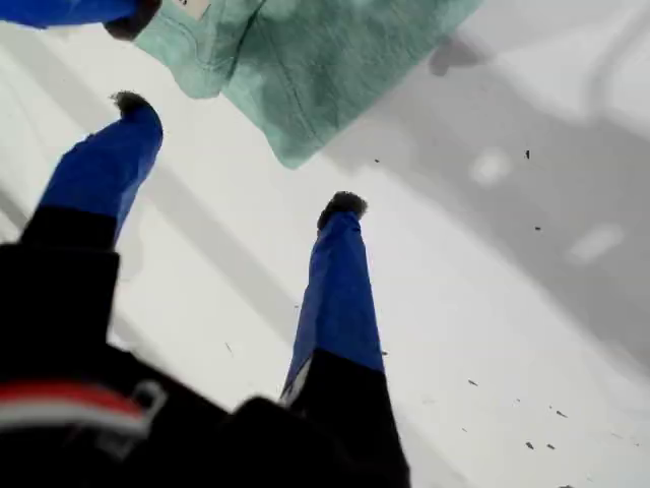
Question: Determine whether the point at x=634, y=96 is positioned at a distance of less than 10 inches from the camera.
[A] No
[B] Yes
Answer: [B]

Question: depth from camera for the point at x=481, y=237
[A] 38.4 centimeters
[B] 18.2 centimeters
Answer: [B]

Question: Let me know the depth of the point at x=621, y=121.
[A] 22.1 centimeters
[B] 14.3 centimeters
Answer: [B]

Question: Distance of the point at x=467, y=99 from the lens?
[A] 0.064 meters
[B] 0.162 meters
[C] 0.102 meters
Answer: [B]

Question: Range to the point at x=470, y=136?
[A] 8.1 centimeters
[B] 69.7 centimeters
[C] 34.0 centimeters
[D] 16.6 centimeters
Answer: [D]

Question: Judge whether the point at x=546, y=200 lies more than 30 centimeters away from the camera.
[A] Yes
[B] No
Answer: [B]

